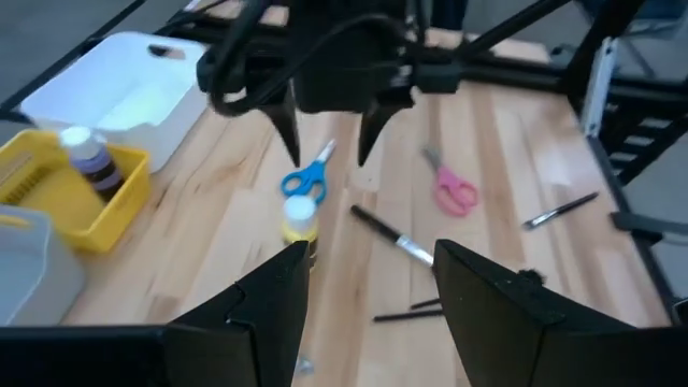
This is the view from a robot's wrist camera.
[INFO] the scissors at (309, 176) left or right of hand: Left
[INFO] the bottle at (89, 155) L-R distance from jaws: 10.2 inches left
[INFO] forward end effector travel left to the scissors at (309, 176): 13.1 inches
